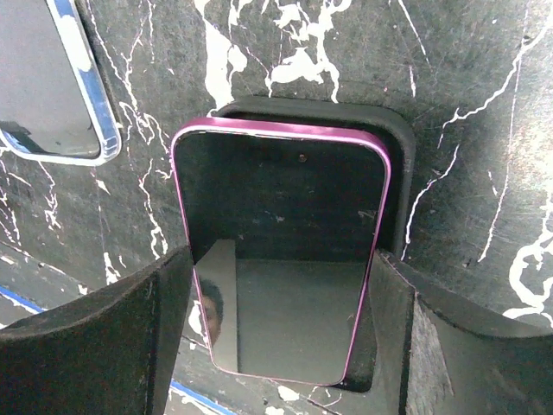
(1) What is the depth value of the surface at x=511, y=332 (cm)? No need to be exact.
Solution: roughly 6 centimetres
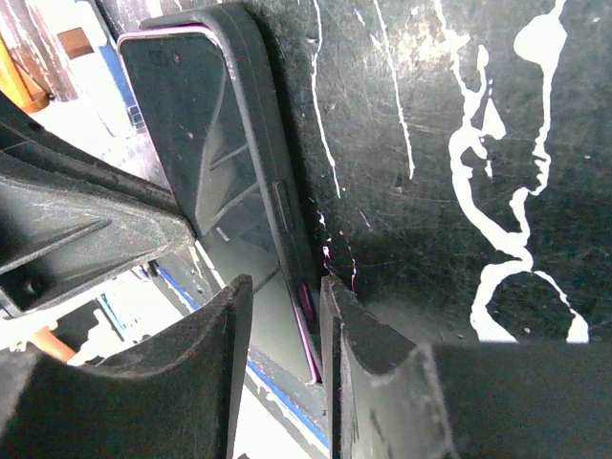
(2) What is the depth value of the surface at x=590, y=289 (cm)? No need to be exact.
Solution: roughly 8 centimetres
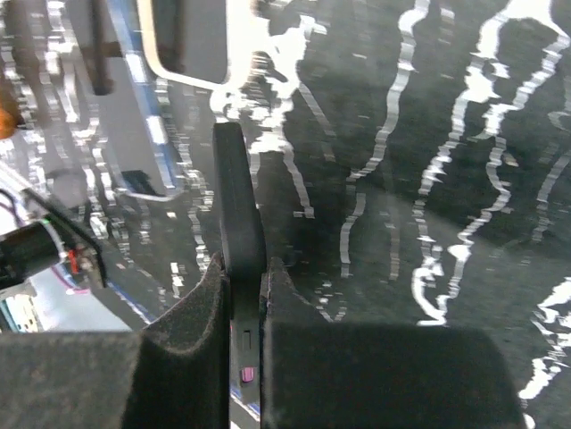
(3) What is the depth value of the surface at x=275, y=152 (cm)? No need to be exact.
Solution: roughly 22 centimetres
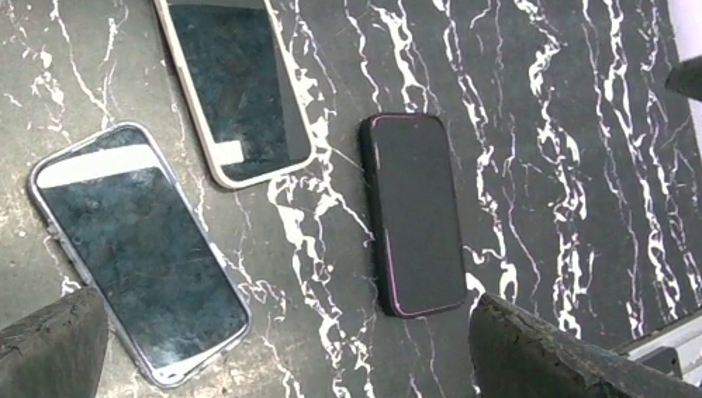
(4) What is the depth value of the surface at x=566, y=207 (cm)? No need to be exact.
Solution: roughly 57 centimetres
